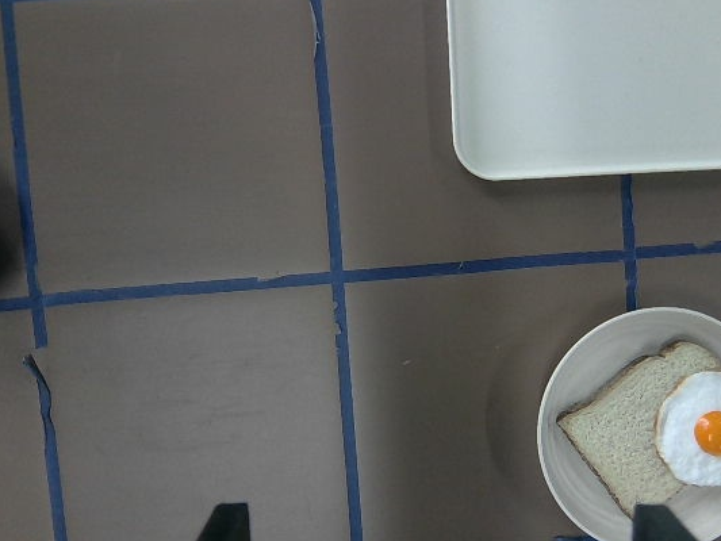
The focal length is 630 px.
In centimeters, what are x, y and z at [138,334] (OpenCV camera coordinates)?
(-17.9, 5.2, 51.3)

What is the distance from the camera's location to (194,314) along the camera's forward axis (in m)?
0.512

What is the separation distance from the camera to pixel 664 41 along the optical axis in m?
0.505

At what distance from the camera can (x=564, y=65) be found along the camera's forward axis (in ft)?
1.658

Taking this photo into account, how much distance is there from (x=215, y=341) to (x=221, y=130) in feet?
0.555

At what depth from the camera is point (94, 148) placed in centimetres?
51.1

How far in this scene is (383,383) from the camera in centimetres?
51.2

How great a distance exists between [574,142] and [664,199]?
0.293 ft

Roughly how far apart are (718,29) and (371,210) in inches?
12.56

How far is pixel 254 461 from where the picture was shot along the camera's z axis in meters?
0.513

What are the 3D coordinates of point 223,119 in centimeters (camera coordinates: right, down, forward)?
(-10.8, -12.0, 51.0)

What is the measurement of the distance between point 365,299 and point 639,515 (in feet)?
1.246

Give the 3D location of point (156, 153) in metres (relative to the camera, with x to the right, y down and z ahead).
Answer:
(-0.162, -0.093, 0.510)

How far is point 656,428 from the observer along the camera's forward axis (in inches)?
19.20

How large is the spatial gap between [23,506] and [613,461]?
1.573ft

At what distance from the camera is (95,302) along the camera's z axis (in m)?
0.512

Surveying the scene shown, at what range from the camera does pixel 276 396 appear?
513 millimetres

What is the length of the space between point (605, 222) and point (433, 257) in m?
0.144
